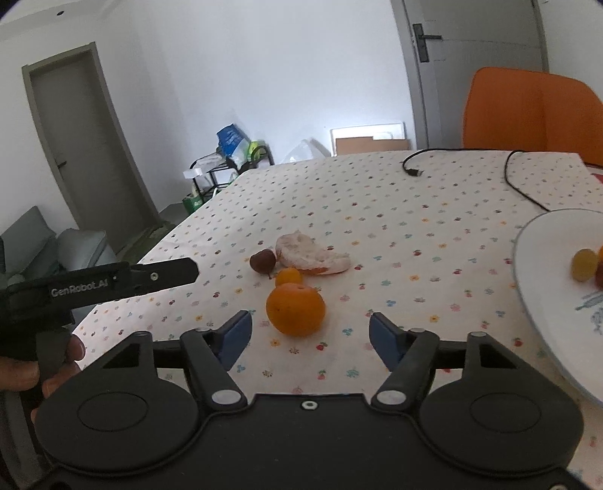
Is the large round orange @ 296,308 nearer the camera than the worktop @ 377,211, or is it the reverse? the large round orange
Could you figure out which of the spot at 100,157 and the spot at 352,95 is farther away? the spot at 100,157
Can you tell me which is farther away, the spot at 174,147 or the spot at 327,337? the spot at 174,147
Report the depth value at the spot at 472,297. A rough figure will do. 0.2 metres
